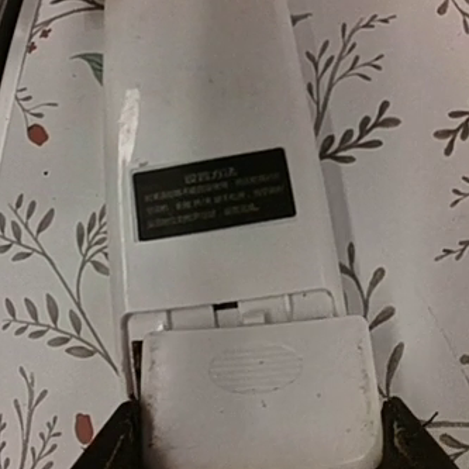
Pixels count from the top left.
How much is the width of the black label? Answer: ~1.6 centimeters
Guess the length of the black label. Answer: ~3.6 centimeters
